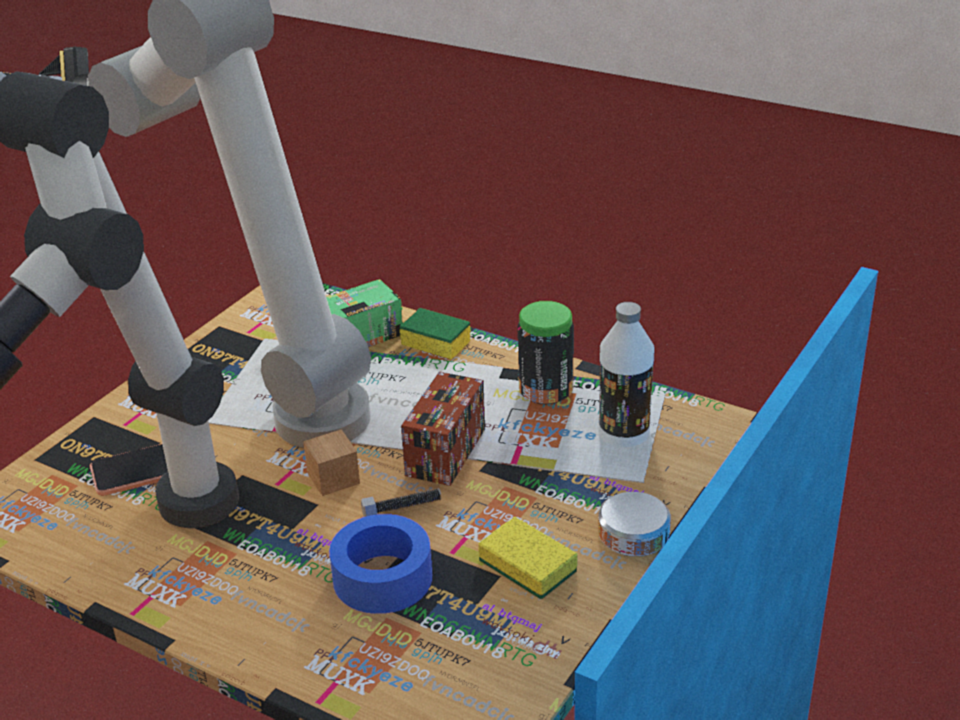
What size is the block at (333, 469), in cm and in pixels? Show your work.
Physical span ≈ 7.2 cm
Opposite edges: (323, 435), (340, 489)
Apparent span = √((340 - 323)² + (489 - 435)²) = 57 px
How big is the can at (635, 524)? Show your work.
Physical span ≈ 8.3 cm
Opposite edges: (598, 524), (669, 524)
Apparent span = 669 - 598 = 71 px
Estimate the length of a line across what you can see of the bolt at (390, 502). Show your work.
Physical span ≈ 9.9 cm
Opposite edges: (362, 508), (440, 492)
Apparent span = √((440 - 362)² + (508 - 492)²) = 80 px
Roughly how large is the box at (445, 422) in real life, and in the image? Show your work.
Physical span ≈ 15.2 cm
Opposite edges: (412, 477), (473, 378)
Apparent span = √((473 - 412)² + (477 - 378)²) = 116 px
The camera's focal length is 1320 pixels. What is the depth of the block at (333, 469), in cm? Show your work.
Distance = focal length · physical span / apparent span = 1320 · 7.2 / 57 = 166.7 cm
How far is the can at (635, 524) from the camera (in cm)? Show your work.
Distance = focal length · physical span / apparent span = 1320 · 8.3 / 71 = 154.3 cm
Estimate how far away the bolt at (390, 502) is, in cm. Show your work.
Distance = focal length · physical span / apparent span = 1320 · 9.9 / 80 = 163.3 cm
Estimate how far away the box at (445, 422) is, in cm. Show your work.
Distance = focal length · physical span / apparent span = 1320 · 15.2 / 116 = 173.0 cm
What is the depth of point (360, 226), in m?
3.959
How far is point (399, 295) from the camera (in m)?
3.620
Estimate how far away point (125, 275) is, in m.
1.284
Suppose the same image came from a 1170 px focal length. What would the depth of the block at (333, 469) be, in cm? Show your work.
Distance = focal length · physical span / apparent span = 1170 · 7.2 / 57 = 147.8 cm
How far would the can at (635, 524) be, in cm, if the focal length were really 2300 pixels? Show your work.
Distance = focal length · physical span / apparent span = 2300 · 8.3 / 71 = 268.9 cm
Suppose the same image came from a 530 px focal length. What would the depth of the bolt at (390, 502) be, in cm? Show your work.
Distance = focal length · physical span / apparent span = 530 · 9.9 / 80 = 65.6 cm
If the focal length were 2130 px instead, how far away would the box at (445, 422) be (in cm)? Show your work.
Distance = focal length · physical span / apparent span = 2130 · 15.2 / 116 = 279.1 cm
